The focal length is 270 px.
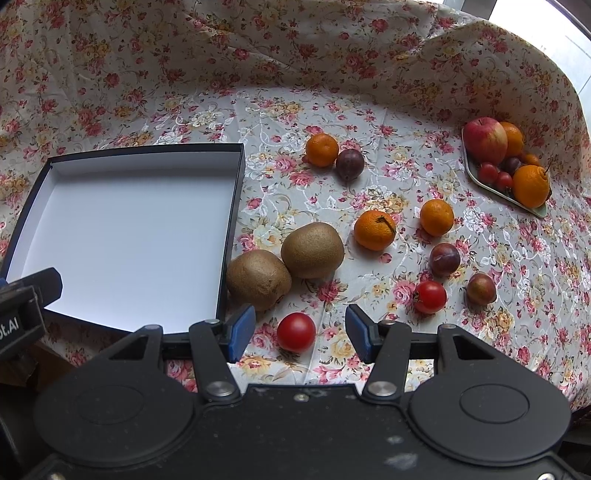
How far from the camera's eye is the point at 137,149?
272 mm

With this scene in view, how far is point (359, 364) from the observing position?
23.3 centimetres

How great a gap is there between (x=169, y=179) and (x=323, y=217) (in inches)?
7.39

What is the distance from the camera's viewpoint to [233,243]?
0.897 ft

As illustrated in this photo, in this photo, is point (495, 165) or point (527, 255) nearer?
point (527, 255)

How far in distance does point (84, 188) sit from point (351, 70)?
43.3 centimetres

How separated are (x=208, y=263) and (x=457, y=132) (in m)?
0.43

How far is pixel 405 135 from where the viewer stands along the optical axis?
0.37 m

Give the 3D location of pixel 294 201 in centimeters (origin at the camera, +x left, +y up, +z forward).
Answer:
(1.0, 4.5, 30.2)

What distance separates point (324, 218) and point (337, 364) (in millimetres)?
151

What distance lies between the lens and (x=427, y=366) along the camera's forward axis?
227 millimetres

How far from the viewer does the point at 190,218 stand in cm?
27.7

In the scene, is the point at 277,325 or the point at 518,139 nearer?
the point at 277,325

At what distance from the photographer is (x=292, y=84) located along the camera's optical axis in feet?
1.33

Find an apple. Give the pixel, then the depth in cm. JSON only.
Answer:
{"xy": [485, 139], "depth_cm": 31.1}

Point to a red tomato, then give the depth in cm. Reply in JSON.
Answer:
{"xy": [296, 331], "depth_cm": 21.7}

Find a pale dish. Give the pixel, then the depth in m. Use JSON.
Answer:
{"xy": [532, 211], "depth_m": 0.321}

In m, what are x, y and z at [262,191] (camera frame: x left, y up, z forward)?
(0.046, 0.057, 0.304)

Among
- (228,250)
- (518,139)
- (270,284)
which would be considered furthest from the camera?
(518,139)

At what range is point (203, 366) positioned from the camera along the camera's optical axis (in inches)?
2.50
